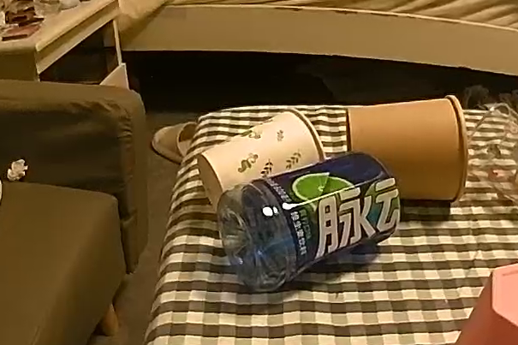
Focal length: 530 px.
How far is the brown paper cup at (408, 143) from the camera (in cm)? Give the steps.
Actual size ≈ 7.7 cm
Edges: (404, 102), (414, 199)
Size in the image = √((414 − 404)² + (199 − 102)²) = 98 px
Depth = focal length × actual size / size in the image = 530 × 7.7 / 98 = 41.6 cm
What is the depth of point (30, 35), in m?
0.955
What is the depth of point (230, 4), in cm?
137.4
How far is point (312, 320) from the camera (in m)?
0.328
